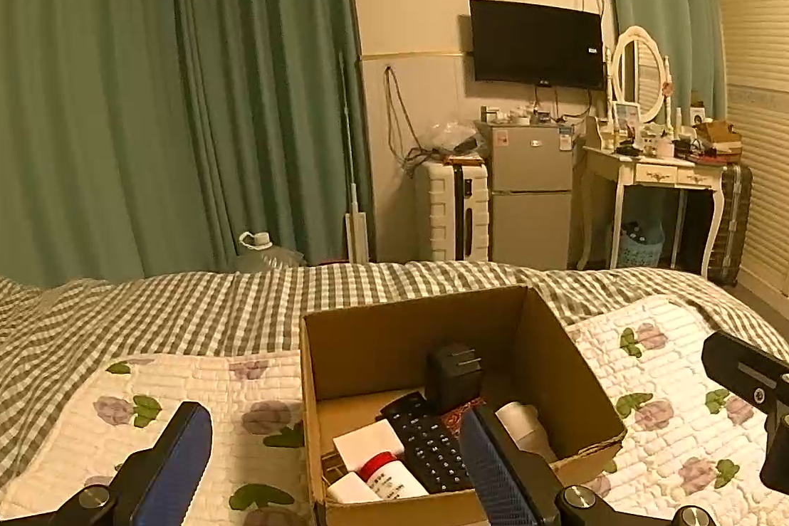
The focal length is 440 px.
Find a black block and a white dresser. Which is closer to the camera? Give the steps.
Black block: at (454, 376), depth: about 35.1 cm
White dresser: at (657, 173), depth: about 153.0 cm
Comparison: 35.1 < 153.0
Closer: black block
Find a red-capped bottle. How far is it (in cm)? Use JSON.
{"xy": [387, 468], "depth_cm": 31.3}
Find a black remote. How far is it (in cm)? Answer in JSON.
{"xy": [429, 440], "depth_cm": 33.9}
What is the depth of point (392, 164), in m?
2.13
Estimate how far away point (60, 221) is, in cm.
115.5
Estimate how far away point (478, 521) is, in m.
0.24
